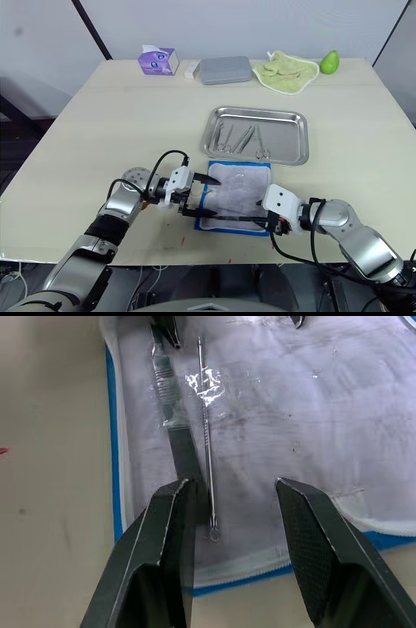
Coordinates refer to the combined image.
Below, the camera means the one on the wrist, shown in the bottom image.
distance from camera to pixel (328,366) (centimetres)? Roughly 13.9 centimetres
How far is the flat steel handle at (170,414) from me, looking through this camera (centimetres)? Roughly 12.3 centimetres
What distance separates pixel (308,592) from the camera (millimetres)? Roughly 70 millimetres
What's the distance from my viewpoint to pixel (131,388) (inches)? Roughly 5.2 inches
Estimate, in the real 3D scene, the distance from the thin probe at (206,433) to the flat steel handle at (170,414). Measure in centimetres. Roughly 2.0 centimetres
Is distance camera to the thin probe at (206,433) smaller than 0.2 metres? Yep
